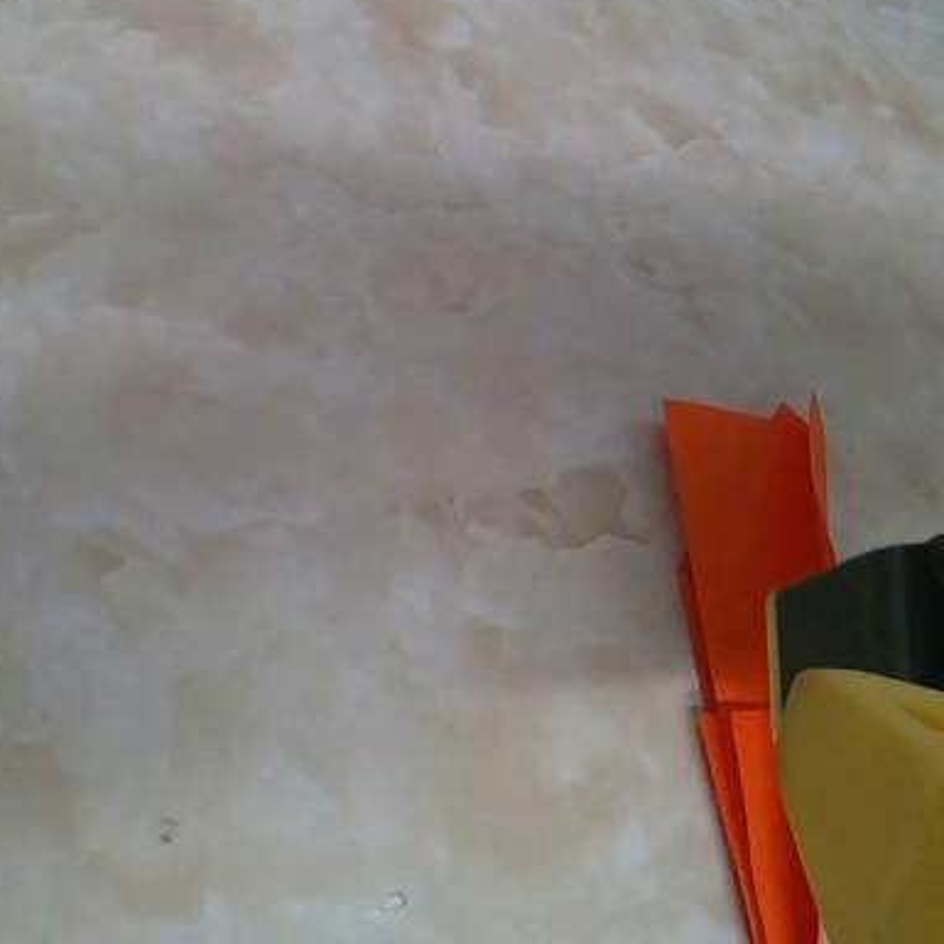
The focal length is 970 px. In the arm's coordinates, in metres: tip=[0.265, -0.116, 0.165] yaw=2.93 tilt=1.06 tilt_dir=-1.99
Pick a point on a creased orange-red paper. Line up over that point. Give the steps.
Creased orange-red paper: pixel (744, 472)
Going straight down, the gripper lands at: (112, 857)
Error right in the picture ≈ 0.188 m
Error up in the picture ≈ 0.118 m
Picture right, in the arm's axes = (cos(yaw), sin(yaw)) = (cos(2.93), sin(2.93)) = (-0.978, 0.210)
Picture up, in the arm's axes = (-sin(yaw), cos(yaw)) = (-0.210, -0.978)
Move = error right * picture right + error up * picture up = 0.188 * (-0.978, 0.210) + 0.118 * (-0.210, -0.978) = (-0.209, -0.076) m
Target = tip + move = (0.265, -0.116) + (-0.209, -0.076) = (0.056, -0.192) m
Distance to move = sqrt((-0.209)^2 + (-0.076)^2) = 0.222 m
Lined up before moving (within 0.02 m)? 0.222 >= 0.02, so no
